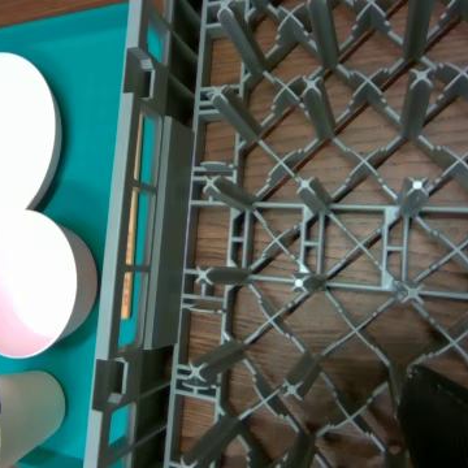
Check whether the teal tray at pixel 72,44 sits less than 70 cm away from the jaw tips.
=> yes
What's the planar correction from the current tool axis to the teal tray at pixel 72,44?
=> 12.3 cm left, 6.8 cm up
